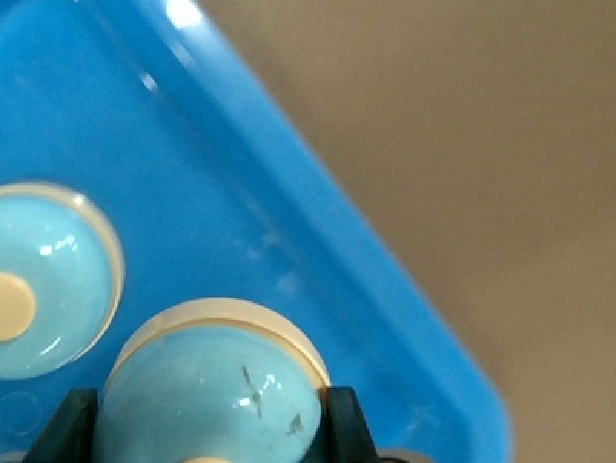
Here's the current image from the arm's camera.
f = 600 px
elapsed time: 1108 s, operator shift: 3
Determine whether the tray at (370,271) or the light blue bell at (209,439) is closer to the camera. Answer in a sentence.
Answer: That would be the light blue bell.
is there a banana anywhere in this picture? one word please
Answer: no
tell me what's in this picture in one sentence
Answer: two shiny rounded objects with pale rims sit in a tray, and dark gripper fingers are on either side of the nearer one.
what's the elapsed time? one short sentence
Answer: the elapsed time is 1108 s.
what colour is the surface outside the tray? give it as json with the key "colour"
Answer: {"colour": "brown"}
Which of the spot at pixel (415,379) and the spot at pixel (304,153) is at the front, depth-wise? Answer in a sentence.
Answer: That would be the spot at pixel (304,153).
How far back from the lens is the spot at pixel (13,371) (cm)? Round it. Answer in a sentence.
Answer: It's roughly 18 centimetres from the lens.
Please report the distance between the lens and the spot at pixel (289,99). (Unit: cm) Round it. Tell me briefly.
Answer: Depth: 22 centimetres.
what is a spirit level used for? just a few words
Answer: checking if a surface is level
